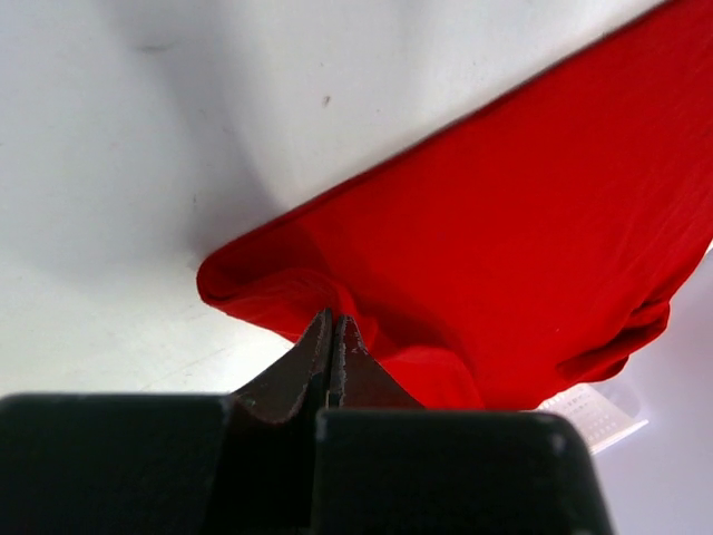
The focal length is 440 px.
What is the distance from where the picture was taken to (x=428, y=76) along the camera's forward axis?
0.489 feet

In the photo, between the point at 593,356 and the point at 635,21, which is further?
the point at 593,356

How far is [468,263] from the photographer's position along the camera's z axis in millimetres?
261

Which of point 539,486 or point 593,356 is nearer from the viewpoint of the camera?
point 539,486

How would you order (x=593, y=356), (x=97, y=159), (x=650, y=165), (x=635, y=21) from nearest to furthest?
1. (x=97, y=159)
2. (x=635, y=21)
3. (x=650, y=165)
4. (x=593, y=356)

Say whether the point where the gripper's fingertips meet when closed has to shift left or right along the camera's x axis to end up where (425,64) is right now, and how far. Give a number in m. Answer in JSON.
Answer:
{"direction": "right", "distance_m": 0.029}

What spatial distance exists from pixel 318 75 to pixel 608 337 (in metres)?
0.52

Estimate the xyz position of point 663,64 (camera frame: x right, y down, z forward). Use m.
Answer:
(0.136, -0.091, 0.191)

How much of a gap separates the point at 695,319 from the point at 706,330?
1.6cm

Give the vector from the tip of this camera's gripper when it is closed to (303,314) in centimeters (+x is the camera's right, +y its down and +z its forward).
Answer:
(-2.0, 0.5, 7.1)

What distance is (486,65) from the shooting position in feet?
0.51

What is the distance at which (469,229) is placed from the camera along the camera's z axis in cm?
23.1

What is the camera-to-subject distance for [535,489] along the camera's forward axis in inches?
1.17

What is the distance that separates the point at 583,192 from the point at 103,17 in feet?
0.80

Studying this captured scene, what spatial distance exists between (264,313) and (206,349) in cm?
4.2

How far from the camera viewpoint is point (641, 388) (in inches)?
25.29

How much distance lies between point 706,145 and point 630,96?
4.44 inches

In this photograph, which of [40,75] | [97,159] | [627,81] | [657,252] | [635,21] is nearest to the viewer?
[40,75]

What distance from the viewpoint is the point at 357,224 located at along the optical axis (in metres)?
0.19

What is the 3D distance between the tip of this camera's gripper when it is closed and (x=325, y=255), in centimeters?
5.6

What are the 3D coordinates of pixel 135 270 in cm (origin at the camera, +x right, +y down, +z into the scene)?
(-8.3, 0.0, 16.4)

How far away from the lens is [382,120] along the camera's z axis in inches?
6.15

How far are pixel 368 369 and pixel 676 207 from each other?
13.32 inches

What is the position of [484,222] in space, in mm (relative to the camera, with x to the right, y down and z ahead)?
(69, -26, 233)

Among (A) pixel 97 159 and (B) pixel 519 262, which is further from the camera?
(B) pixel 519 262

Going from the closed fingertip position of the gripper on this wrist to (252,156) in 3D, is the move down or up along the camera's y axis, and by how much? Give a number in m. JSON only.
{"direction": "up", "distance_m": 0.056}

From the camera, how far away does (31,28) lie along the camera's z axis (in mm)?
98
